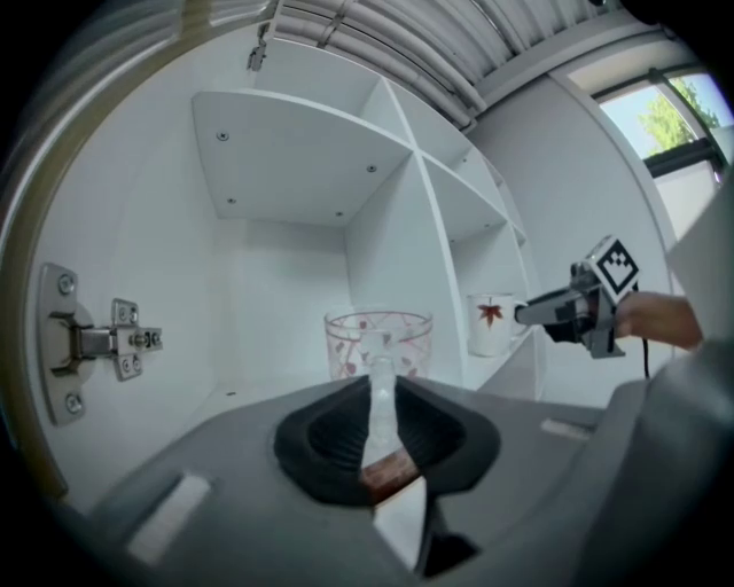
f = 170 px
distance from camera to point (341,186) in cm? Format: JSON
=> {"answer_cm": 26.4}
Estimate how far from the lens point (274,253) is. In cm, please. Format: JSON
=> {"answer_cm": 31.0}
Where along the depth axis is point (287,312), counting from the camera in cm? Format: JSON
=> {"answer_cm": 30.5}
Is point (499,185) further away from the camera than point (221,248)? Format: JSON
=> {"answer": true}
I'd like to know the distance between point (341,186) and point (299,339). In cm, please. Format: JSON
=> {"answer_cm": 28.7}
